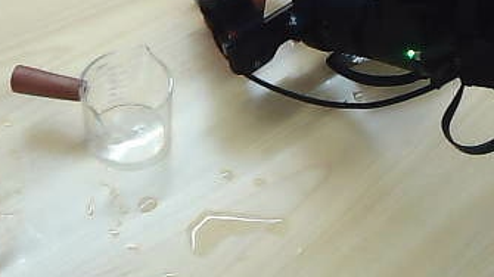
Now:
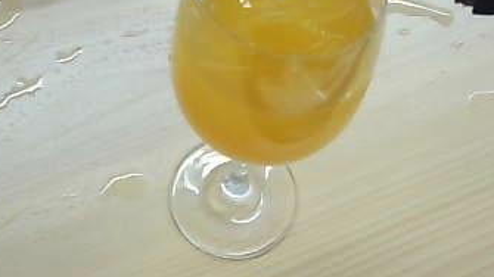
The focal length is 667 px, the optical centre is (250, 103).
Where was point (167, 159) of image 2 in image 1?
out of view
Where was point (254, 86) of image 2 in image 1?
out of view
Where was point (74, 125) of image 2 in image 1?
out of view
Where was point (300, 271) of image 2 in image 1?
out of view
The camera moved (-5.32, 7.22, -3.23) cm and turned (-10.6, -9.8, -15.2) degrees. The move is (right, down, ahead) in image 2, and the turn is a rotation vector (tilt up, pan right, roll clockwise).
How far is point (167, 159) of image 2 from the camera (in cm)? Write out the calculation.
Match in image 1: out of view, so can't triangulate
Depth ≈ 39.3 cm
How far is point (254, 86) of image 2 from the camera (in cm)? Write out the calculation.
Match in image 1: out of view, so can't triangulate
Depth ≈ 21.7 cm
